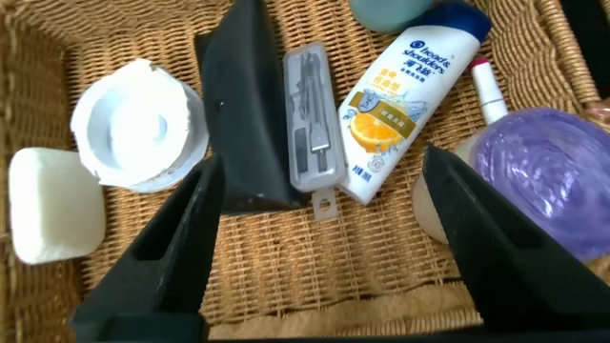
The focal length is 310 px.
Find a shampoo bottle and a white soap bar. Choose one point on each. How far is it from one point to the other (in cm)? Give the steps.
Shampoo bottle: at (405, 95), depth ~ 21.6 cm
White soap bar: at (52, 206), depth ~ 22.2 cm
Difference across the image ~ 26.6 cm
Depth difference = 22.2 - 21.6 = 0.6 cm
Distance = sqrt(difference across the image**2 + depth difference**2) = sqrt(26.6**2 + 0.6**2) = 26.6 cm
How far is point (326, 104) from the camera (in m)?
0.223
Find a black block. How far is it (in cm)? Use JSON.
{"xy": [242, 113], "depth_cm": 23.9}
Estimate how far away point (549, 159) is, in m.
0.123
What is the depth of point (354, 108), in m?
0.222
